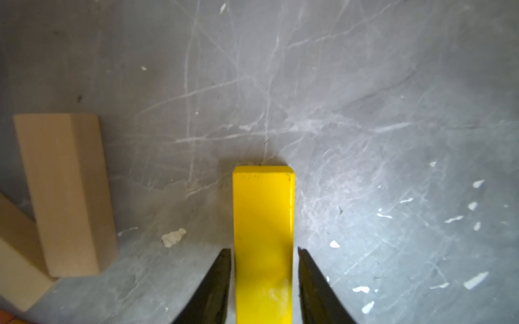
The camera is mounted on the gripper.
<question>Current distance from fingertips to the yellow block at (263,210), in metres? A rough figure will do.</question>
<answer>0.03</answer>
